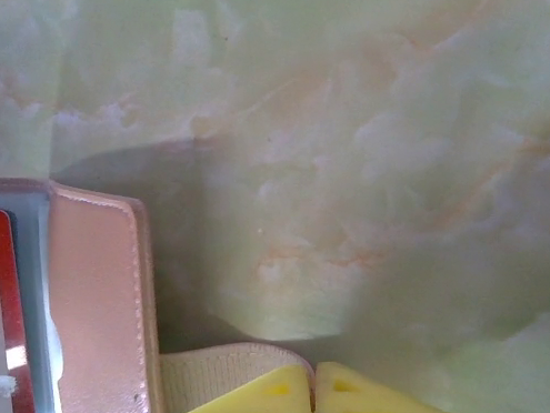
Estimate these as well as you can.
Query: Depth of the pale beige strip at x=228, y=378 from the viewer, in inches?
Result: 4.6
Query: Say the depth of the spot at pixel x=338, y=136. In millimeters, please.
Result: 96
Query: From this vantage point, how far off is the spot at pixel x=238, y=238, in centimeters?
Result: 11.3
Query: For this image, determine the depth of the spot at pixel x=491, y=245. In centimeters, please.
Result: 8.0
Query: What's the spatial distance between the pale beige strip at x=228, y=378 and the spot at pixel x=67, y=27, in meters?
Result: 0.121
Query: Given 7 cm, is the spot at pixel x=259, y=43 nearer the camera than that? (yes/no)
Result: no
